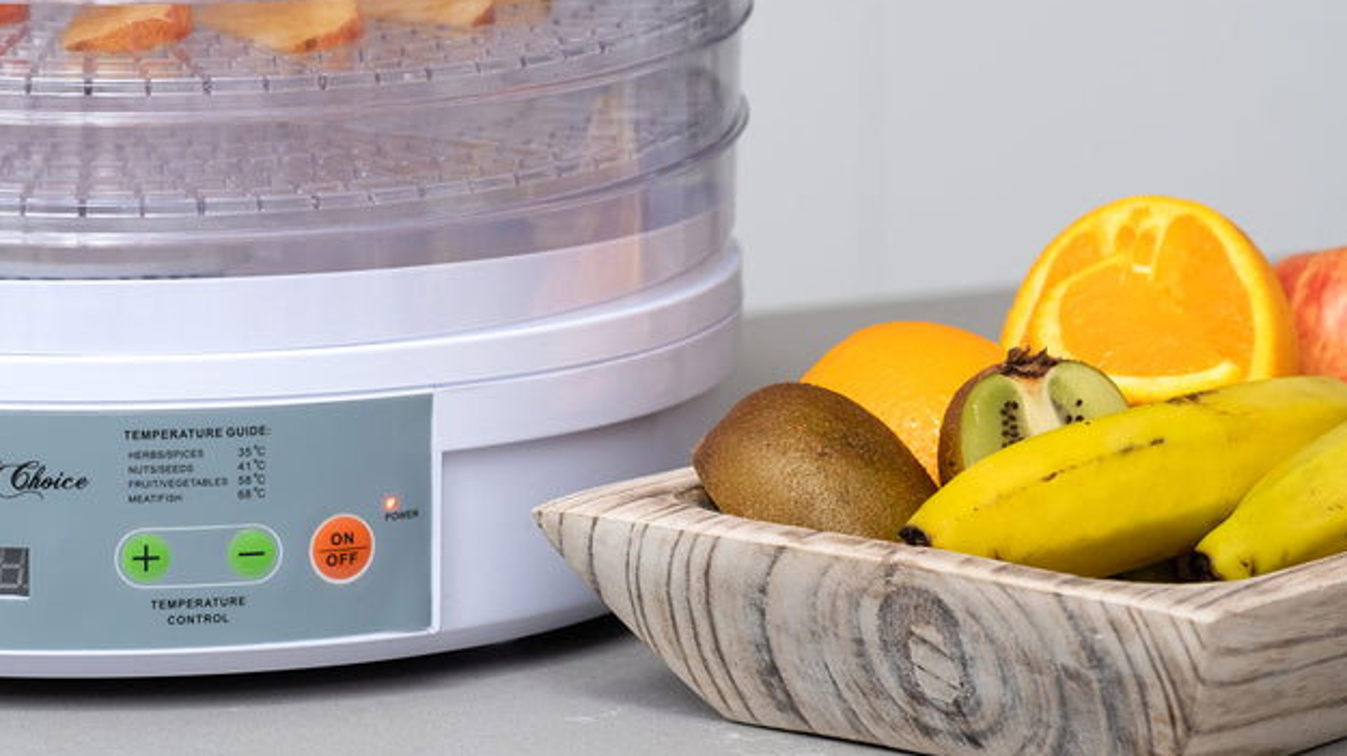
Question: distance from camera to the banana seen at column 1130, row 477? (in m) Round it.
Answer: 1.2 meters.

Question: Where along the depth axis is the kiwi fruit seen at column 811, row 464, counting from the camera? (in m) Round it.
Answer: 1.3 meters.

Question: Q: distance between the kiwi fruit seen at column 811, row 464 and the bunch of banana seen at column 1266, row 470? (in m) Round it.
Answer: 0.1 meters.

Question: Measured side to side, is the halved orange seen at column 1156, row 300 larger than 0.1 meters? (yes/no)
Answer: No.

Question: Depth of the bunch of banana seen at column 1266, row 470 from the viewer? (in m) Round it.
Answer: 1.3 meters.

